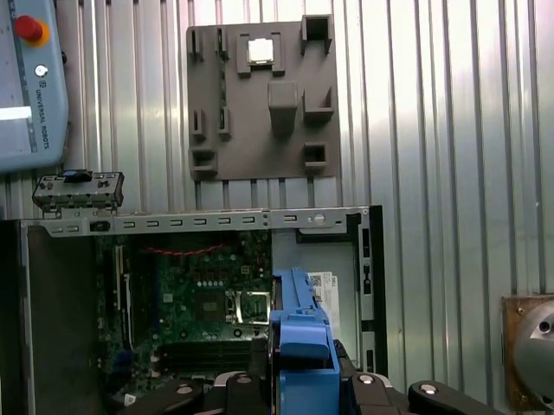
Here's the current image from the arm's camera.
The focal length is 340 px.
is the spot at <343, 208> nearer to camera compared to the spot at <151, 296>
=> yes
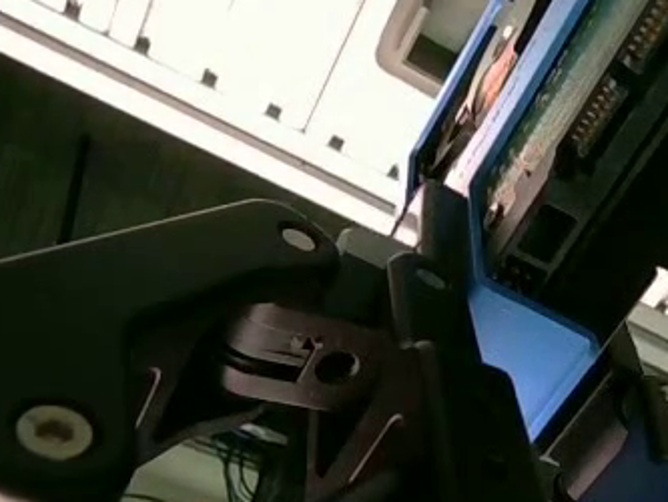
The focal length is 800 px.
is the spot at <454, 25> nearer to camera compared to the spot at <562, 278>
=> no
